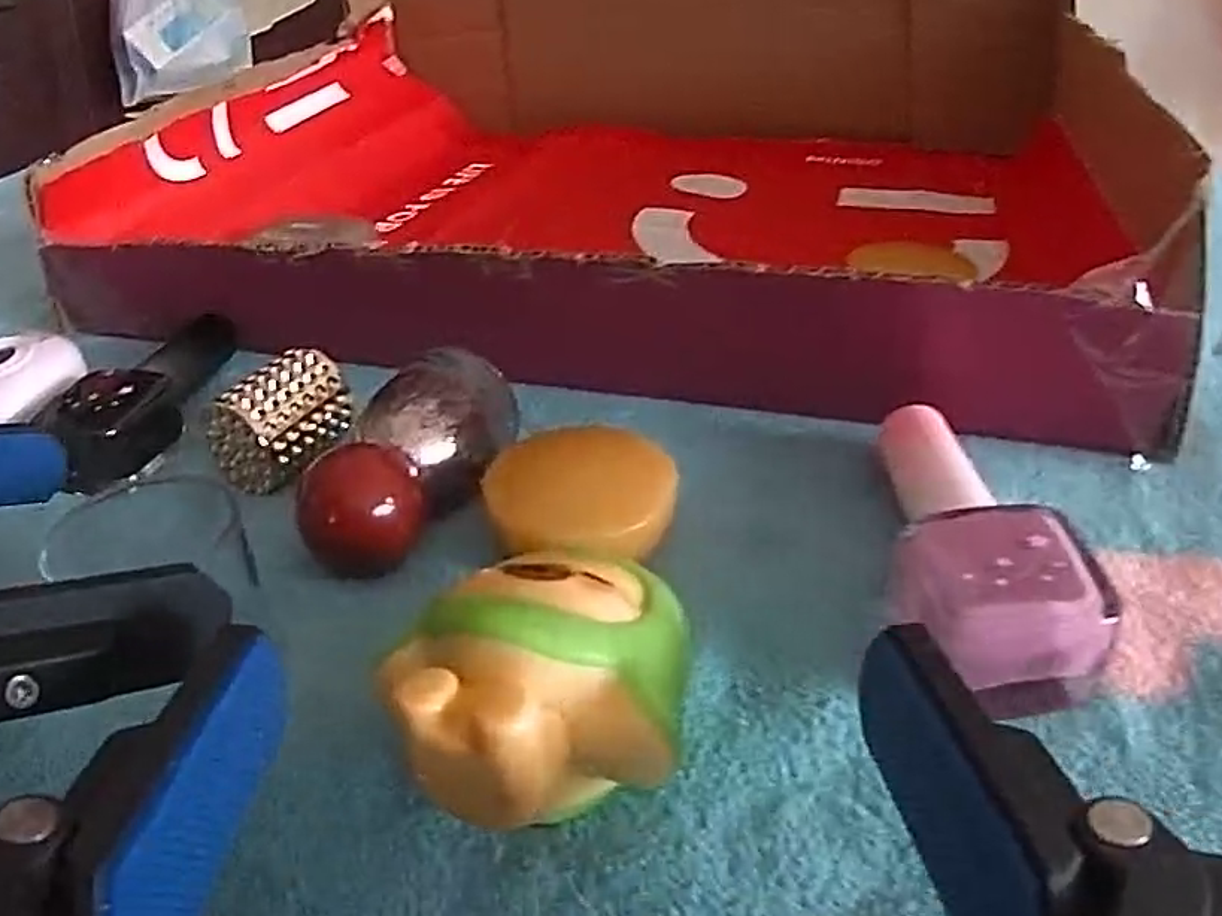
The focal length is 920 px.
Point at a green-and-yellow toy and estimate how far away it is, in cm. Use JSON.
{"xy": [537, 682], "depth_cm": 11.0}
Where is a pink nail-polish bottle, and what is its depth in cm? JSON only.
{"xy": [1010, 588], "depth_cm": 13.1}
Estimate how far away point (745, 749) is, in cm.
13.2
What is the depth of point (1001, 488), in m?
0.18
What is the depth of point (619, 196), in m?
0.37
